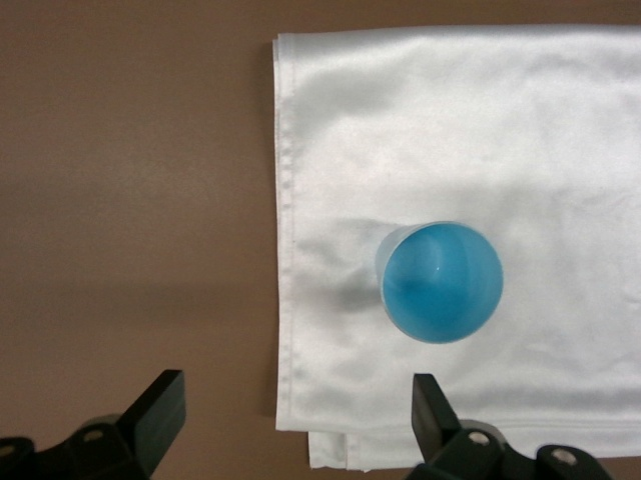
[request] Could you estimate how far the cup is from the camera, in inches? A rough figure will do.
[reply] 12 inches
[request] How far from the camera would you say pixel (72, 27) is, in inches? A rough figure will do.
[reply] 11 inches
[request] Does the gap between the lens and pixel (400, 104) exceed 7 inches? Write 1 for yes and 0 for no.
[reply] 1
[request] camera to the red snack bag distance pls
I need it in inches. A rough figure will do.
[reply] no red snack bag in this image
